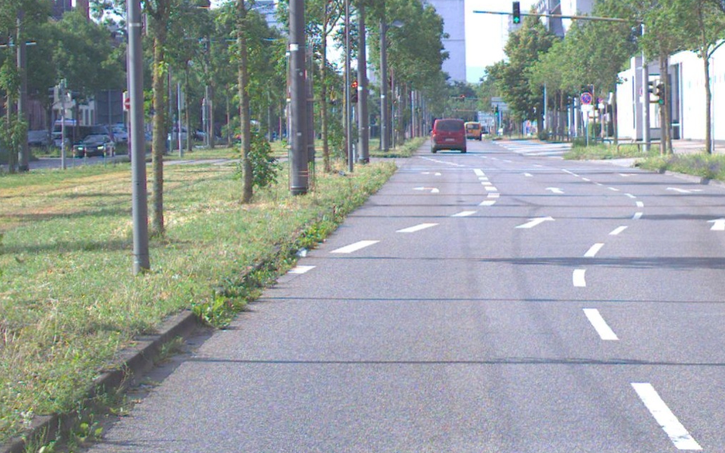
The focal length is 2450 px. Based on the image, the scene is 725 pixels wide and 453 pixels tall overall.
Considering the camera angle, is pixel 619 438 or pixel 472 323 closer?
pixel 619 438

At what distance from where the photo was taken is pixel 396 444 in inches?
474

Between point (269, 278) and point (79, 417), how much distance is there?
11300mm

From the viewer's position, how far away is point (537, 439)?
485 inches

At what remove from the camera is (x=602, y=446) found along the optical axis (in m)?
12.0

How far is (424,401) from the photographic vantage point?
1379 centimetres

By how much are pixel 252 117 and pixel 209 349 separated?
83.0ft

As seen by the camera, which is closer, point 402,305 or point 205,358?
point 205,358

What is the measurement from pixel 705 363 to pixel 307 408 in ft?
11.8

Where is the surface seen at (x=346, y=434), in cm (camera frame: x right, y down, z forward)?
(-8, 105, 1248)

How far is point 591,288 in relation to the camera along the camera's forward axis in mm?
23367

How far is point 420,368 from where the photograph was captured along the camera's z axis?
15.8m

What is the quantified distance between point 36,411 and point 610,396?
385 centimetres

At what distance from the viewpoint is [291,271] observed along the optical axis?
25472 millimetres

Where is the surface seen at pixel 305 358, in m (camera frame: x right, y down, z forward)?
(-0.38, 0.87, 16.38)

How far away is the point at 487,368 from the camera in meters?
15.7

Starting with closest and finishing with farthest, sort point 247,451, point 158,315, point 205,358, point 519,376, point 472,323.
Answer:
point 247,451 < point 519,376 < point 205,358 < point 158,315 < point 472,323

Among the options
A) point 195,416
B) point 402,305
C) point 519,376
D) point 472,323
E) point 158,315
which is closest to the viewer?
point 195,416

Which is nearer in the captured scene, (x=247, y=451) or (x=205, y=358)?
(x=247, y=451)

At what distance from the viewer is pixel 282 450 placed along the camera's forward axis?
11.8 m

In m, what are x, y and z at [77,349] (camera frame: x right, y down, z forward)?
(-1.73, 0.74, 15.06)

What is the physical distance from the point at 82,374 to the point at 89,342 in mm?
2143

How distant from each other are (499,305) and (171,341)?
18.4 feet
